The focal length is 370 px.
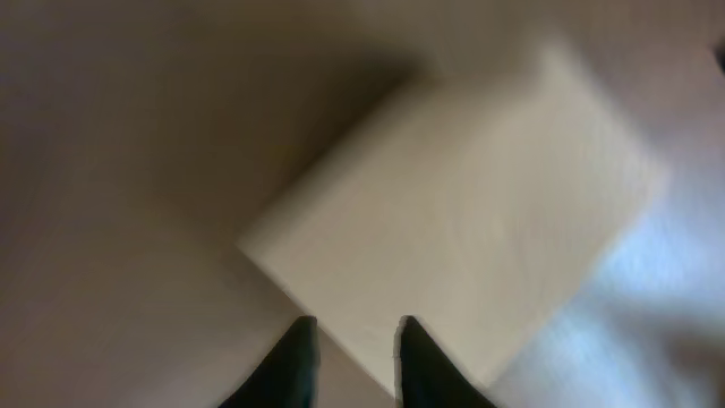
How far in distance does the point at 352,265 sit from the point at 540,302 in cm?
10.2

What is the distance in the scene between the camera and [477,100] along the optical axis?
0.192 meters

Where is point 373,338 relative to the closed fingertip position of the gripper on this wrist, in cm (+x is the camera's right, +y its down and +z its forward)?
(0.5, 3.2, 8.7)

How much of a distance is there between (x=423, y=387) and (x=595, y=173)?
18.5 centimetres

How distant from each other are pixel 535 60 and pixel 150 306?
36.5cm

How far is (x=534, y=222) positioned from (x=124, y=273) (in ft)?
0.910

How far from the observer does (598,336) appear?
0.314 m

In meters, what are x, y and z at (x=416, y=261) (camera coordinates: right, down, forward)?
(0.026, 0.028, 0.186)

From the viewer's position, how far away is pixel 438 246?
0.187 m

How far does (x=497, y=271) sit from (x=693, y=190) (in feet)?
0.896

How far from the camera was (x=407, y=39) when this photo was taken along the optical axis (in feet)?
0.978

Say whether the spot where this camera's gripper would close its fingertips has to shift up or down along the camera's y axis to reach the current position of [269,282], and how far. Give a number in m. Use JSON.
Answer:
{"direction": "down", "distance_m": 0.025}

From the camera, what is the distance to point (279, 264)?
0.180 m

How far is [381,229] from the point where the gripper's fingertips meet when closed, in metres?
0.092

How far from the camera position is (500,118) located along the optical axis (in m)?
0.193

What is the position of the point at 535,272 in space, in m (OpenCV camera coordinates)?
(0.090, 0.036, 0.193)

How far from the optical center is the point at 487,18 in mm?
308

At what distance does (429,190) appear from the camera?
7.37 inches

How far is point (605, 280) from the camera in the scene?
31.6 centimetres

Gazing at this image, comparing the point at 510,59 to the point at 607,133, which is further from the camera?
the point at 510,59

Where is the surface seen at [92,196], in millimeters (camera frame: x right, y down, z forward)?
(-197, -6, 264)

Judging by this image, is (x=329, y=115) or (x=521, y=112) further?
(x=329, y=115)

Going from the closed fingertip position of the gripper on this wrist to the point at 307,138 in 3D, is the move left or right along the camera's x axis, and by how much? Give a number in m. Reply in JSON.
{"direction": "left", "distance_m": 0.043}

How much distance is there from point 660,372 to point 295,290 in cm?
34.5

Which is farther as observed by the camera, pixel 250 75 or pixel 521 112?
pixel 250 75
